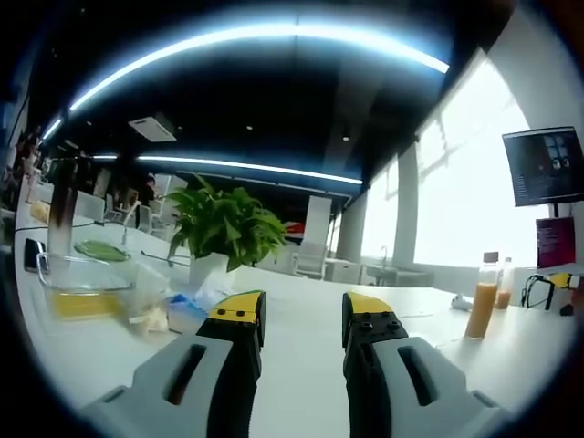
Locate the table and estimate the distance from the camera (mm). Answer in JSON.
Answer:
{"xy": [301, 365], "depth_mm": 254}

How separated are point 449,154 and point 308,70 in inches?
75.09

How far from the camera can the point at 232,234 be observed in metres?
0.411

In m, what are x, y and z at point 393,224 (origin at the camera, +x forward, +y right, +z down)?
(2.915, 1.575, 0.242)

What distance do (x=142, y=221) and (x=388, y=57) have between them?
426.7 centimetres

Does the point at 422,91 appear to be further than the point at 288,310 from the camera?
Yes

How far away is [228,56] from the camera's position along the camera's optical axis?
168.1 centimetres

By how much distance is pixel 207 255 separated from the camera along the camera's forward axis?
422mm

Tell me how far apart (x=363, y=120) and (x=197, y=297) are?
2997mm

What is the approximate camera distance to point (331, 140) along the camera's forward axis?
314.7 centimetres

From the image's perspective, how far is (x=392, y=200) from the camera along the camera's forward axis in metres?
3.100

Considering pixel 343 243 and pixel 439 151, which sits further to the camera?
pixel 343 243

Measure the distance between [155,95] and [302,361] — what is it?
11.949 ft

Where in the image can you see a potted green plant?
[224,228]

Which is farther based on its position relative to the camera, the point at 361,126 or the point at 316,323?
the point at 361,126

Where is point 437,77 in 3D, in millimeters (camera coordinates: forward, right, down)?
(1481, 1727, -1653)

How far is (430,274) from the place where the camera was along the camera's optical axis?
165.9 cm

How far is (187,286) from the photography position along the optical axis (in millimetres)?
477

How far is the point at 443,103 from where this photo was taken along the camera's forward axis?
5.254ft
